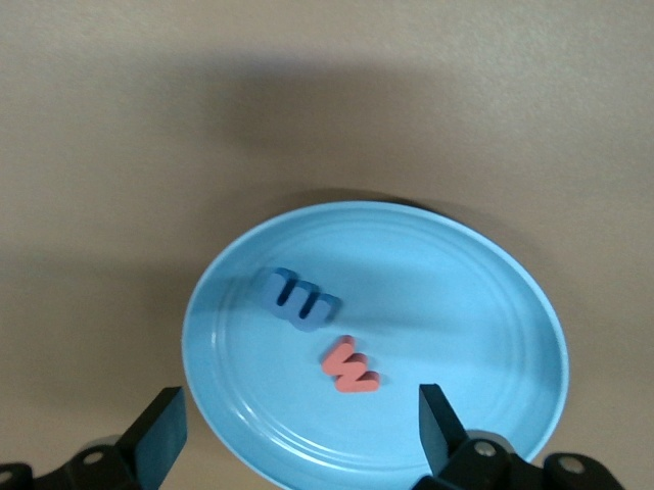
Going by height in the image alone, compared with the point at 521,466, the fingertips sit higher.
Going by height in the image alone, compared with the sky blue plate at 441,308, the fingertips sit lower.
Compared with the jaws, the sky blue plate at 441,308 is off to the right.
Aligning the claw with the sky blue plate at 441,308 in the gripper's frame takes 7.0 cm to the right and 2.2 cm up.
